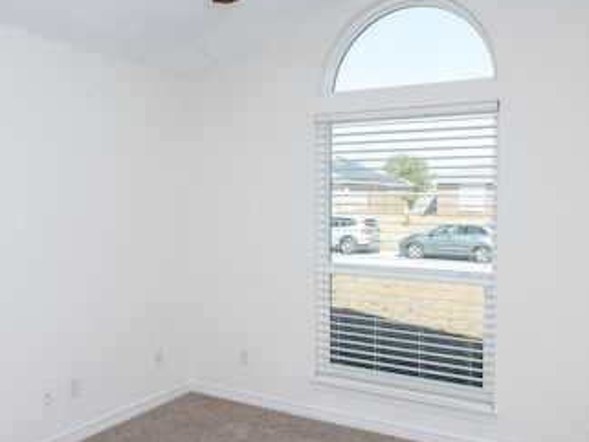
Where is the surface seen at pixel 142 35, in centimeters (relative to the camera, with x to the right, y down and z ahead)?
(-94, -115, 365)

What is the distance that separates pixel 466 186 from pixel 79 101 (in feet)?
7.97

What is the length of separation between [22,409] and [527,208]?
3.09m

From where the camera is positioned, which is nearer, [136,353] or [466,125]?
[466,125]

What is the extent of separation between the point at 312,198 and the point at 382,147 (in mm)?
588

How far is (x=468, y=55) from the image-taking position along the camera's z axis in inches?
135

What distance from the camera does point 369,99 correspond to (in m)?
3.69

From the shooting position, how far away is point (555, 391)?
3149 mm

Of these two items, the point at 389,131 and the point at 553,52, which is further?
the point at 389,131

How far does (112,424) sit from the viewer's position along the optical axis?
12.8 ft

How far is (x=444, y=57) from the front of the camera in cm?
350

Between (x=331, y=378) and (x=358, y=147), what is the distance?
1.58 metres

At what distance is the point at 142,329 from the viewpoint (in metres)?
4.16

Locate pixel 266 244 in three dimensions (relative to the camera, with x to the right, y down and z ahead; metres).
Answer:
(-0.19, 0.17, 4.14)

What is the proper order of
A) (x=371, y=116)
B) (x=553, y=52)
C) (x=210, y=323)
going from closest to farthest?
1. (x=553, y=52)
2. (x=371, y=116)
3. (x=210, y=323)

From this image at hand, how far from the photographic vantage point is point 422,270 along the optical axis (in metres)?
3.65

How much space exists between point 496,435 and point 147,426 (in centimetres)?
223

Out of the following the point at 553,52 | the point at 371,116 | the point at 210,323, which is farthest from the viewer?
the point at 210,323

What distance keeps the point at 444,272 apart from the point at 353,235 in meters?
0.69

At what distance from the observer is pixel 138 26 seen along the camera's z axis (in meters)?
3.52

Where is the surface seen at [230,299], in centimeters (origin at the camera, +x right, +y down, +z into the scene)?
(-47, 59, 432)

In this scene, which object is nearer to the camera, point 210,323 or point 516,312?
point 516,312

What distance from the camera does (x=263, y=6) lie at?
3566mm
